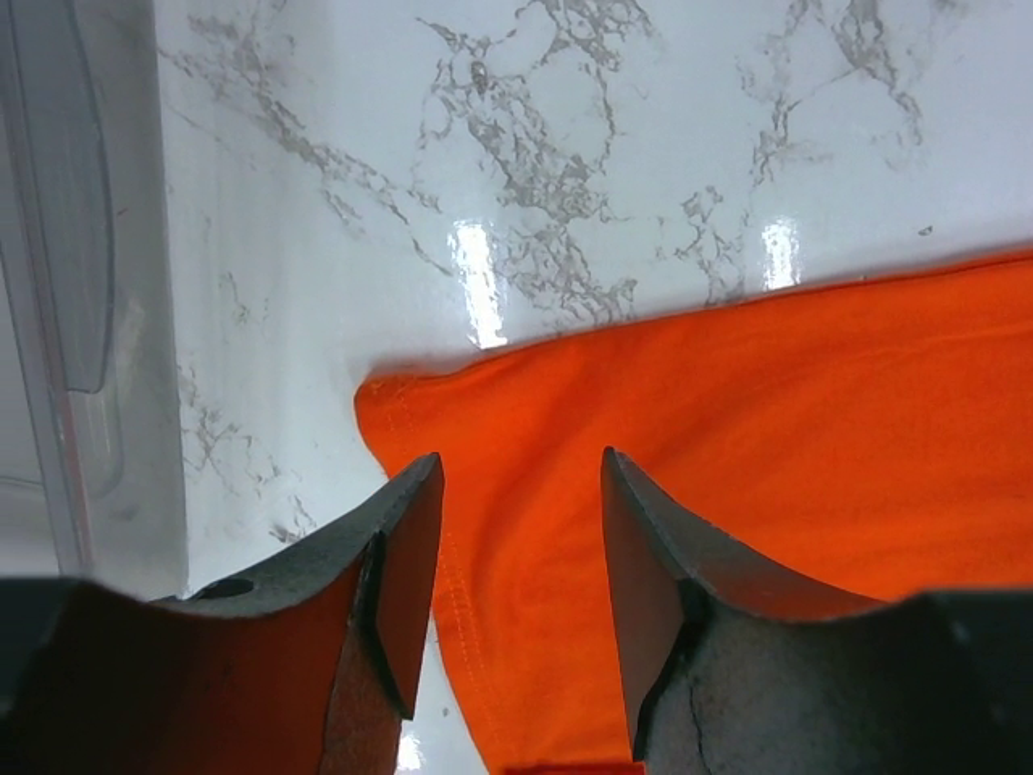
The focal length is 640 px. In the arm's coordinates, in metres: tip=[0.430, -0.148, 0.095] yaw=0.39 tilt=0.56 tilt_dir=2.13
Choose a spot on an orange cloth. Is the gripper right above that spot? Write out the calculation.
Orange cloth: pixel (848, 423)
Spot straight below the gripper: (544, 372)
Error right in the image: about 0.107 m
Error up in the image: about -0.017 m
Image right, in the arm's axes = (cos(yaw), sin(yaw)) = (cos(0.39), sin(0.39)) = (0.925, 0.380)
Image up, in the arm's axes = (-sin(yaw), cos(yaw)) = (-0.380, 0.925)
Move = error right * image right + error up * image up = 0.107 * (0.925, 0.380) + (-0.017) * (-0.380, 0.925) = (0.105, 0.025) m
Target = tip + move = (0.430, -0.148) + (0.105, 0.025) = (0.535, -0.123) m
Distance to move = sqrt(0.105^2 + 0.025^2) = 0.108 m
Lined up (within 0.02 m)? 0.108 >= 0.02, so no
